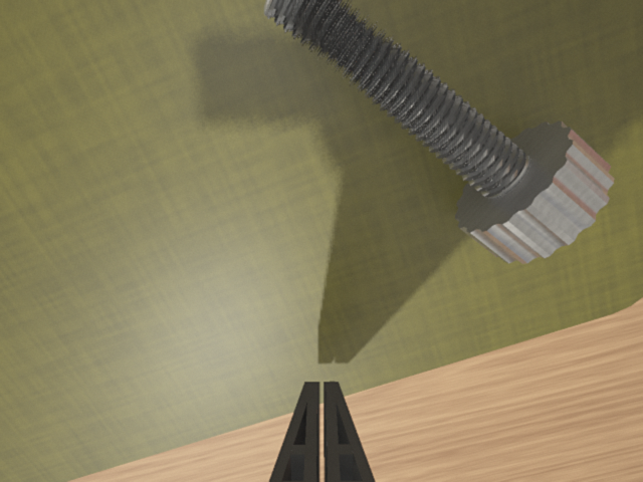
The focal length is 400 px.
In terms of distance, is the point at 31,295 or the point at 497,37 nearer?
the point at 497,37

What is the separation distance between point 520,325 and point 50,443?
15.2 cm

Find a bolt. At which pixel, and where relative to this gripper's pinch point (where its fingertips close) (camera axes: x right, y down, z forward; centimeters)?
(510, 181), offset (3.8, -5.5, -2.9)

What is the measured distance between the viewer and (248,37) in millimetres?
87

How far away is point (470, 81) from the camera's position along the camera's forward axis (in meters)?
0.09

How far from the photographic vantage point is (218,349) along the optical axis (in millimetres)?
117

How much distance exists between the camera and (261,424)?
12.7 cm

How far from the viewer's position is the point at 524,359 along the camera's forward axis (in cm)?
12.0

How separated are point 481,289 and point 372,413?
53mm

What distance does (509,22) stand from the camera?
8.7 centimetres

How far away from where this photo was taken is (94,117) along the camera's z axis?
93mm

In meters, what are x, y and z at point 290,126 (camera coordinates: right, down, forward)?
(-0.007, -0.027, 0.094)

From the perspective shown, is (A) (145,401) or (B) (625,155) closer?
(B) (625,155)

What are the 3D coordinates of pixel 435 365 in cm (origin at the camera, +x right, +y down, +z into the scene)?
(3.4, 3.7, 12.0)

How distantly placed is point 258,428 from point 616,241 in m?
0.12

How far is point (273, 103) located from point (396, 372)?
0.276ft

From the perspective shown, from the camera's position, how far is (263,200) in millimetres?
100
